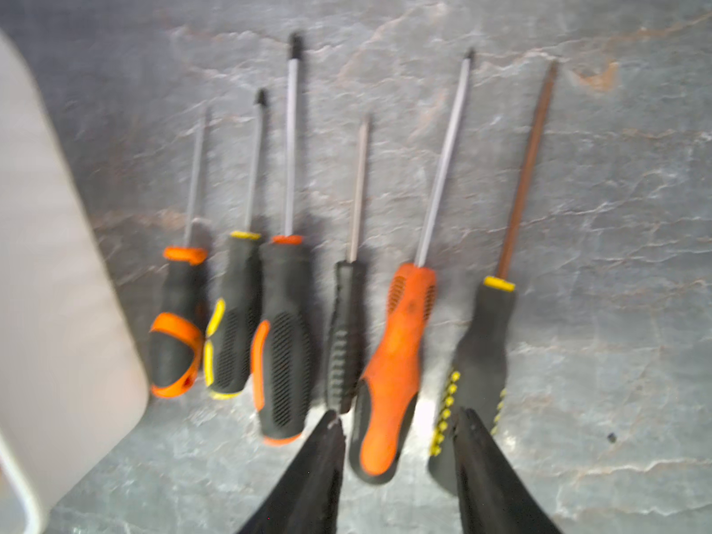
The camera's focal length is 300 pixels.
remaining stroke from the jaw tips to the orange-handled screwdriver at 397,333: 2 inches
